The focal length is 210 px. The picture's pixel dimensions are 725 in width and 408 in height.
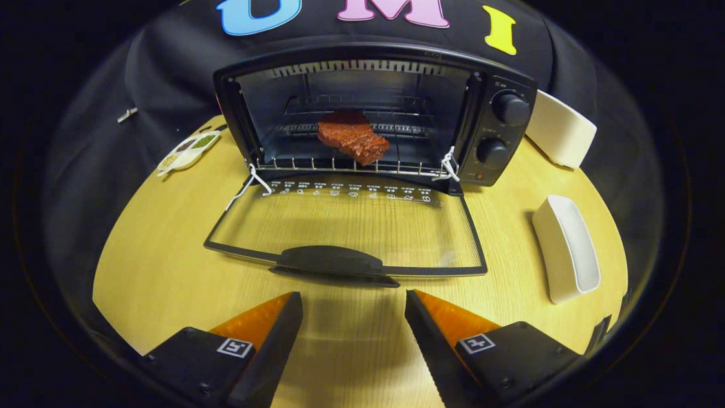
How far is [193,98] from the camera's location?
476 mm

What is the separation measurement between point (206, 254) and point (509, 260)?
34.5 centimetres

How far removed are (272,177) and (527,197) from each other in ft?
1.193

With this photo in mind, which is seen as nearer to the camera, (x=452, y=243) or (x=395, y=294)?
(x=395, y=294)

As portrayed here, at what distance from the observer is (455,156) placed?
8.38 inches

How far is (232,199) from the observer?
0.823ft

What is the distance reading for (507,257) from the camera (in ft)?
0.603

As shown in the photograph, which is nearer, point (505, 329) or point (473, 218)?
point (505, 329)

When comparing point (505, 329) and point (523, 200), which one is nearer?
point (505, 329)

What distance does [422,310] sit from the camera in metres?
0.111

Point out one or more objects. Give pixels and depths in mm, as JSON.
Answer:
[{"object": "black toaster oven", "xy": [500, 131], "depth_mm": 169}, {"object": "small white divided condiment dish", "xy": [188, 151], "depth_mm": 355}]

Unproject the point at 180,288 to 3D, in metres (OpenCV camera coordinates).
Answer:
(-0.215, 0.113, 0.160)

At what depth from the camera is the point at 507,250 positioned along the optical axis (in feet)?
0.626

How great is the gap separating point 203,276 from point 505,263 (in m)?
0.331

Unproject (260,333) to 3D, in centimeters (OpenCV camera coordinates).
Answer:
(-5.1, 7.6, 7.9)

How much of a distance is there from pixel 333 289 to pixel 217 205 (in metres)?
0.216

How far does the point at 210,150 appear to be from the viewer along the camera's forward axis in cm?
37.3

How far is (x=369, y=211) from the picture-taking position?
23.6cm
